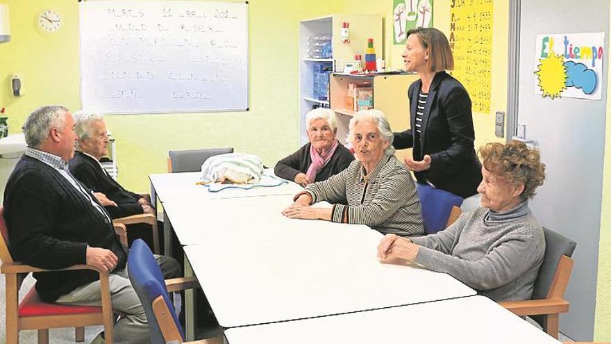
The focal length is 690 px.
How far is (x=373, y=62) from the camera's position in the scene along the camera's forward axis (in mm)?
5398

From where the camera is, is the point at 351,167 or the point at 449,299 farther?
the point at 351,167

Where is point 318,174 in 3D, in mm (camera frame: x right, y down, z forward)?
(73, 12, 3924)

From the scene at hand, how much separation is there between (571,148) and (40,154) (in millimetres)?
2468

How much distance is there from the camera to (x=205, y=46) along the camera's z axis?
651 cm

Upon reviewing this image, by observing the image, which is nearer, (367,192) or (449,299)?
(449,299)

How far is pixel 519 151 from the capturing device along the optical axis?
2.29m

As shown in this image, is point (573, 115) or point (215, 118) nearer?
point (573, 115)

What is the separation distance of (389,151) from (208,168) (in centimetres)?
130

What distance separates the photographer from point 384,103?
4.77 metres

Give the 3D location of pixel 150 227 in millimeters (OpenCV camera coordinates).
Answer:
(-886, 317, 3965)

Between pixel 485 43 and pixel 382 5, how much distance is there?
1.71 m

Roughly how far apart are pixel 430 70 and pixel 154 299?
2.10 meters

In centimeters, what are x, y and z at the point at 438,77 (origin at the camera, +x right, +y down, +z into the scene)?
(66, -47, 346)

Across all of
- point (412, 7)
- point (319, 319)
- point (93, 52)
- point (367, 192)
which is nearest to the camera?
point (319, 319)

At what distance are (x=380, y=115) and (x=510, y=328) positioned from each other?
4.91ft

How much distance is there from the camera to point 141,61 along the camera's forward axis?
639cm

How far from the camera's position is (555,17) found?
3.48 m

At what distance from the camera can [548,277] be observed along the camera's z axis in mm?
2256

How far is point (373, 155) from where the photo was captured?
10.1 ft

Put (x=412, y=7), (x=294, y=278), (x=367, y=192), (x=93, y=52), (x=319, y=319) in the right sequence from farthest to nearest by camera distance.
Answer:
(x=93, y=52)
(x=412, y=7)
(x=367, y=192)
(x=294, y=278)
(x=319, y=319)

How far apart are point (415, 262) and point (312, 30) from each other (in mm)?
4738

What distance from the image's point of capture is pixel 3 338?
11.6 feet
